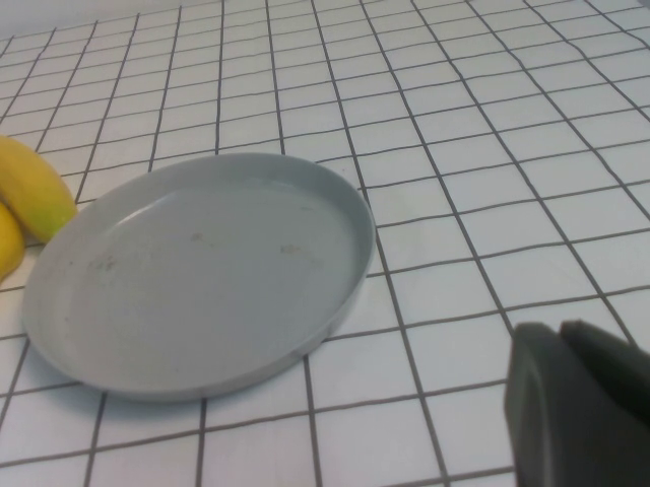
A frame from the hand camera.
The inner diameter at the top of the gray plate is 18cm.
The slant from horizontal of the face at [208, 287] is 1°.
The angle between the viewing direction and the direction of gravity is 50°.
